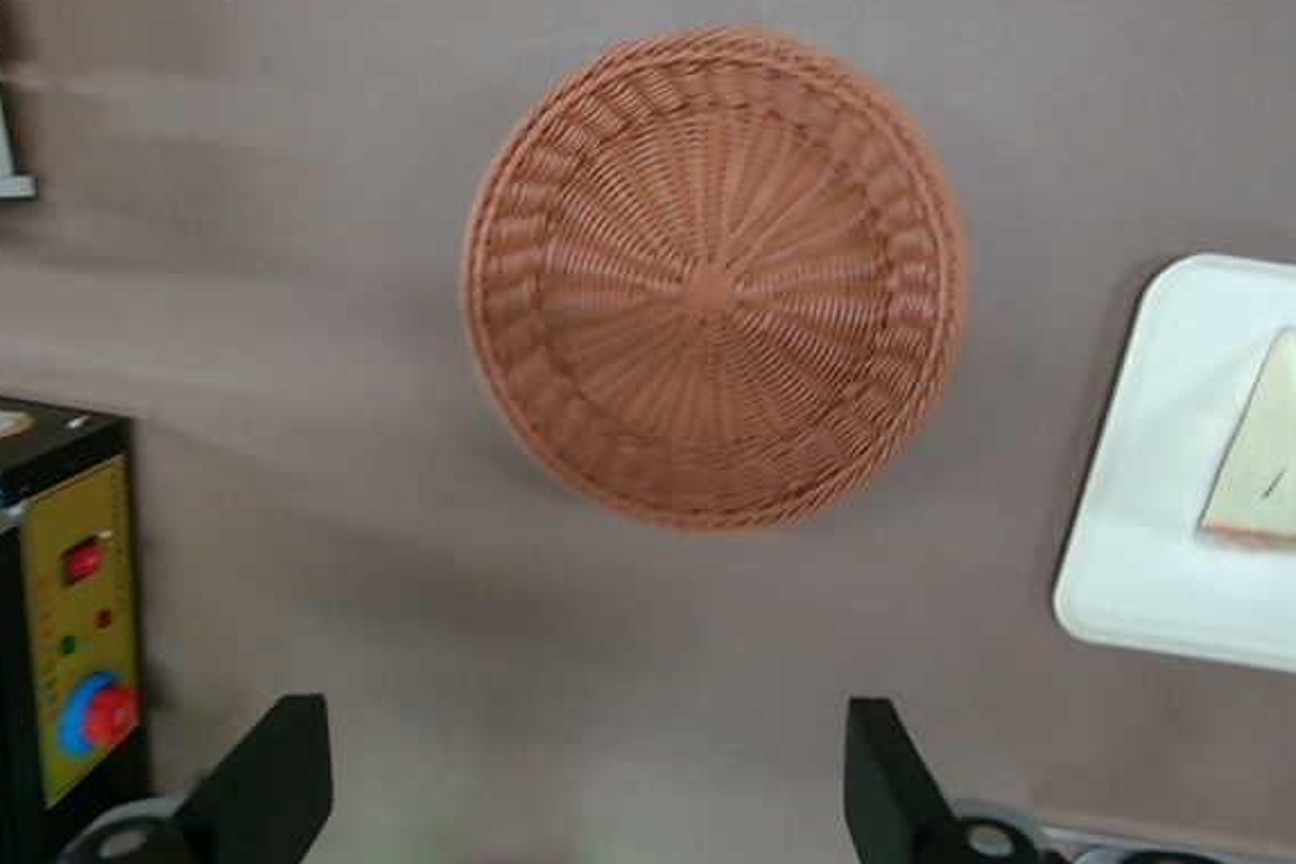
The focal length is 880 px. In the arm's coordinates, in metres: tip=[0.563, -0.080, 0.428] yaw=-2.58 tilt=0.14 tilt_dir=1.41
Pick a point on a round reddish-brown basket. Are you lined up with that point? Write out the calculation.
Round reddish-brown basket: pixel (715, 258)
Spot straight below the gripper: (697, 338)
Offset right in the image ~ 0.012 m
Offset up in the image ~ 0.051 m
Image right, in the arm's axes = (cos(yaw), sin(yaw)) = (cos(-2.58), sin(-2.58)) = (-0.846, -0.533)
Image up, in the arm's axes = (-sin(yaw), cos(yaw)) = (0.533, -0.846)
Move = offset right * image right + offset up * image up = 0.012 * (-0.846, -0.533) + 0.051 * (0.533, -0.846) = (0.017, -0.050) m
Target = tip + move = (0.563, -0.080) + (0.017, -0.050) = (0.580, -0.130) m
Distance to move = sqrt(0.017**2 + (-0.050)**2) = 0.053 m
Lined up (within 0.02 m)? 0.053 >= 0.02, so no
